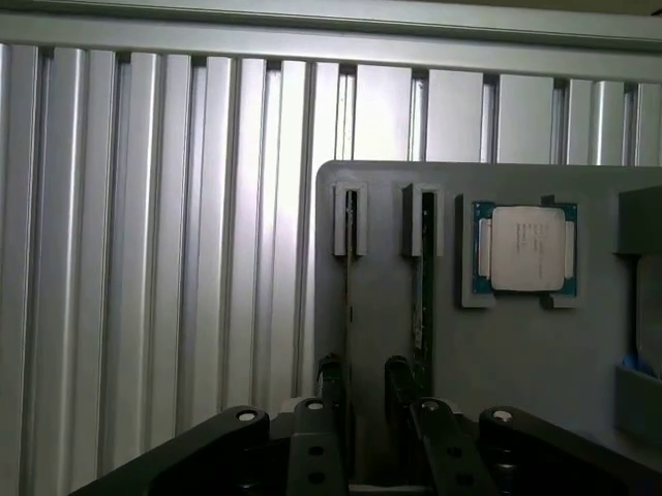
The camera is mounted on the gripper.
Operator: The surface at 290,391 is how far from the camera?
A: 22 centimeters
B: 15 centimeters
Robot: A
Operator: If I drew a straight line from the surface at 242,136 to the holder @ 517,357, how long would it be?
A: 19 centimeters
B: 9 centimeters
C: 13 centimeters
Robot: A
Operator: Please estimate how far the surface at 621,103 lies from the ram @ 351,300.
A: 39 centimeters
B: 4 centimeters
C: 19 centimeters
D: 9 centimeters
Robot: C
Operator: Find the distance between the surface at 104,300 and the surface at 297,355.
A: 18 centimeters
B: 11 centimeters
Robot: B
Operator: What distance is the holder @ 517,357 from the camera at?
A: 5 centimeters
B: 21 centimeters
C: 10 centimeters
D: 45 centimeters
Robot: B
Operator: how far between the surface at 290,391 and the surface at 130,223
A: 12 centimeters
B: 38 centimeters
C: 67 centimeters
D: 22 centimeters
Robot: A
